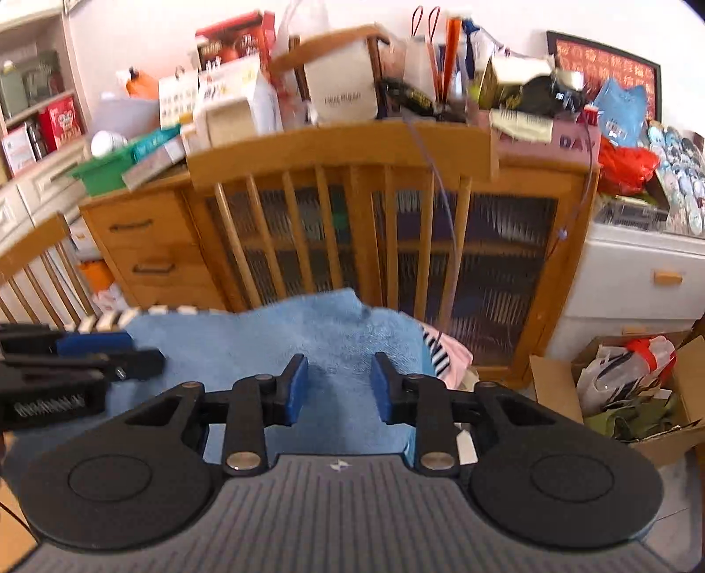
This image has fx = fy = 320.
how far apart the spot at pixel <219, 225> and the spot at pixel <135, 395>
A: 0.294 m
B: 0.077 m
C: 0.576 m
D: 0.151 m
C
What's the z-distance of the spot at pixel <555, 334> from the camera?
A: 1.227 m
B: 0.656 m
B
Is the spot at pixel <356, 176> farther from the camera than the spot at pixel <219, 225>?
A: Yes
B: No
B
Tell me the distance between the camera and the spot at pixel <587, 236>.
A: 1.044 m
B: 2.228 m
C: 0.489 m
C
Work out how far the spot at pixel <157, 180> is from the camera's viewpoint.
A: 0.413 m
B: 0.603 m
B
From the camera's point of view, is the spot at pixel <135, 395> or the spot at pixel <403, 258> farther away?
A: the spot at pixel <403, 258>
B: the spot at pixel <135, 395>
A
